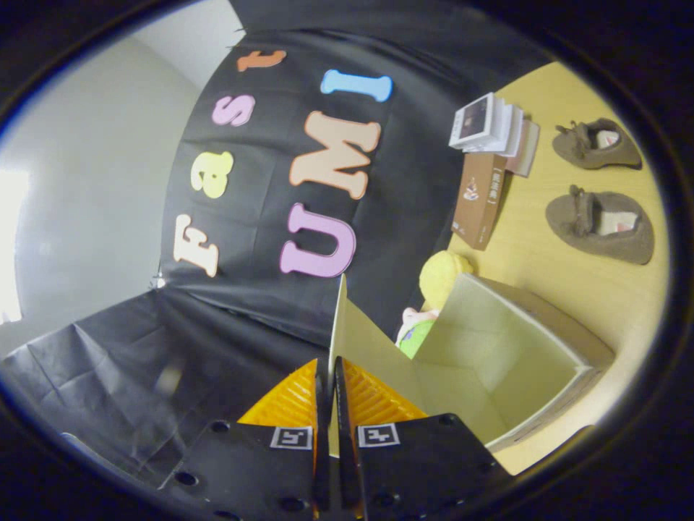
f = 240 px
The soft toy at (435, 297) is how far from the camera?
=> 61.0 cm
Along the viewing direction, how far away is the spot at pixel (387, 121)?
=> 78.1 cm
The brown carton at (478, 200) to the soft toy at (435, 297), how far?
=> 32.2 cm
